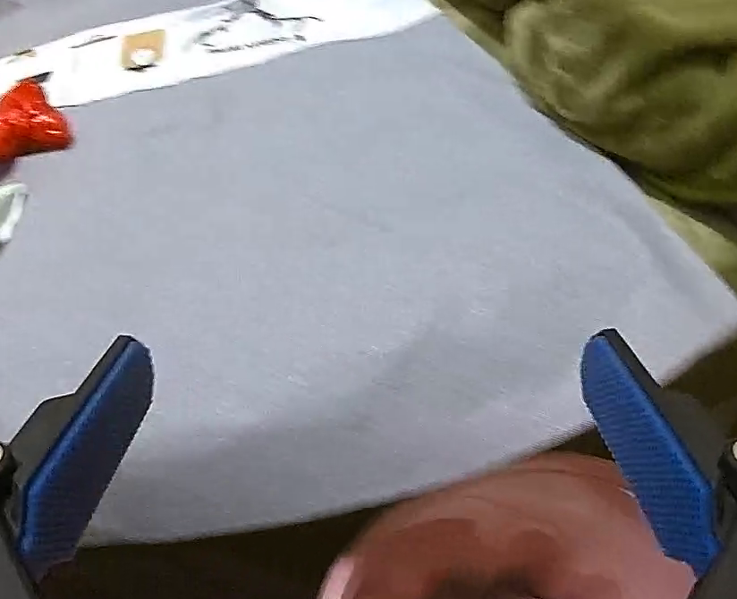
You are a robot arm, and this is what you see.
distance from the pink bin at pixel (366, 573) to the green blanket at pixel (679, 1): 16.4 in.
est. distance pixel (183, 392) to pixel (12, 376): 4.7 in.
the green blanket at pixel (679, 1) range from camera: 10.9 in.
closer to camera (pixel (519, 82) vs the pink bin at pixel (366, 573)): The pink bin at pixel (366, 573).
distance camera to pixel (474, 312): 11.6 in.
measured depth of pixel (519, 316): 11.4 in.
